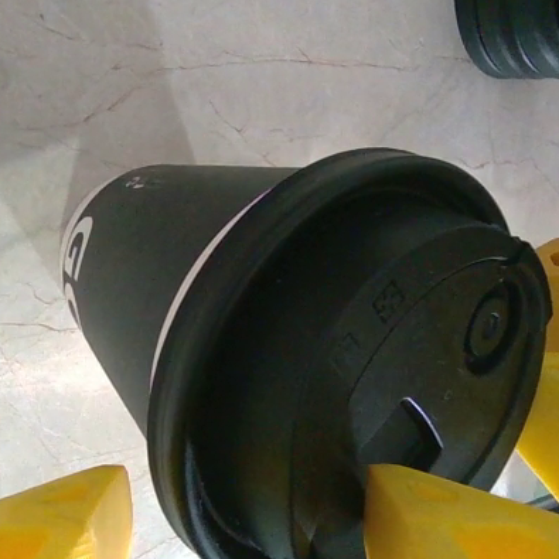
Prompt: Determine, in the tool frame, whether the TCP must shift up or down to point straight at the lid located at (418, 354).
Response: Up.

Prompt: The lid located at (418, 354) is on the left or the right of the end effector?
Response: Right.

